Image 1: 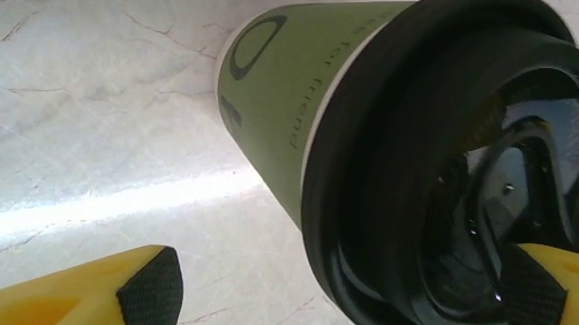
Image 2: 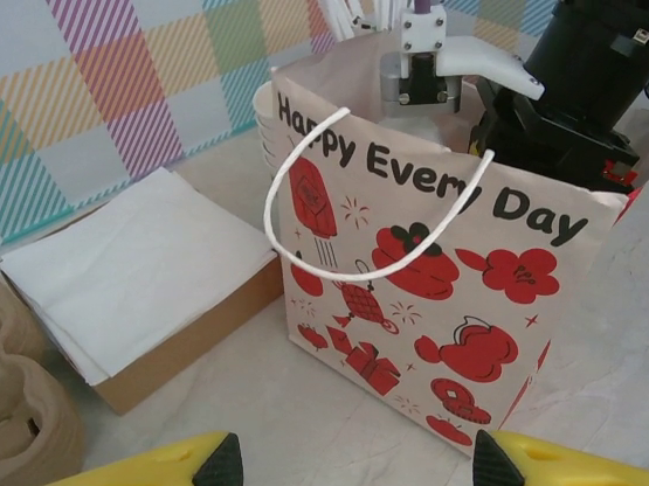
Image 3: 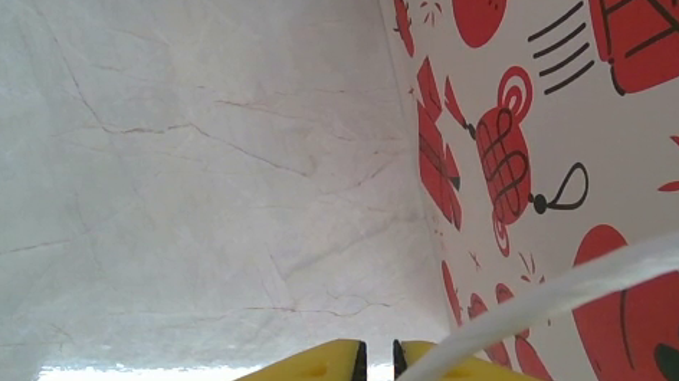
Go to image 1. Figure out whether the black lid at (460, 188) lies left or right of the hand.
right
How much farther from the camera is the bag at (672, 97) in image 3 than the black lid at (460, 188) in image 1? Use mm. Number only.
23
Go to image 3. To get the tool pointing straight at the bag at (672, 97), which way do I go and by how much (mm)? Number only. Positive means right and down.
[60, -33]
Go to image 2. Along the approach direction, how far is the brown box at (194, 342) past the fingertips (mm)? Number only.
302
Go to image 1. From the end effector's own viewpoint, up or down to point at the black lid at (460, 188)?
up
